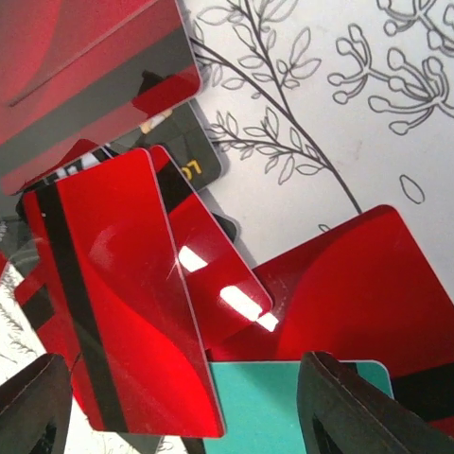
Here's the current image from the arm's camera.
To shift a zoomed-in viewing window from the red card at column 363, row 306 over to the teal card at column 254, row 385, would the window move right or left? Left
Is pulling the red card at column 363, row 306 to the left in the photo a way to move it away from the teal card at column 254, row 385? No
